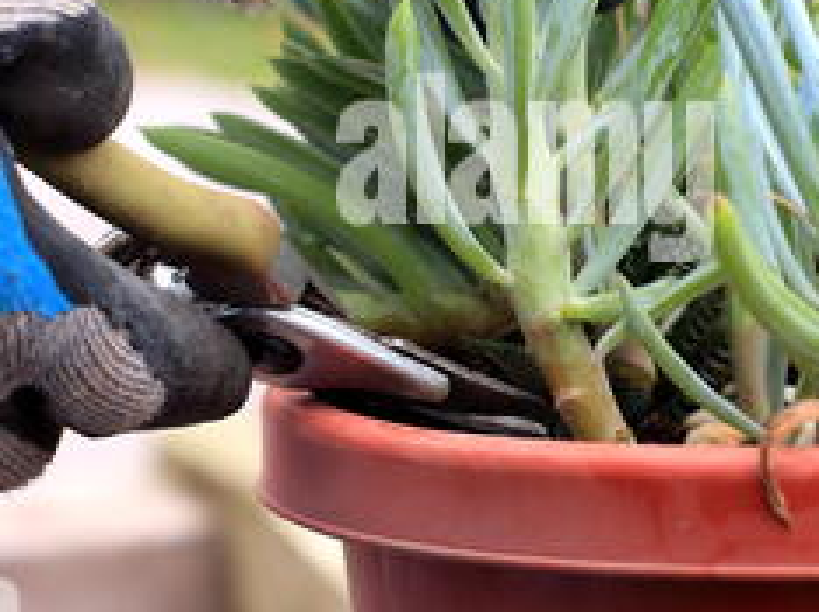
Q: What distance separates the shear blade at 330,354 from the camera? (in centimeters)
A: 81.8 cm
Q: Find the distance between the shear blade at 330,354 and the pruning shears at 274,295. (in centimeters)
A: 2.1 cm
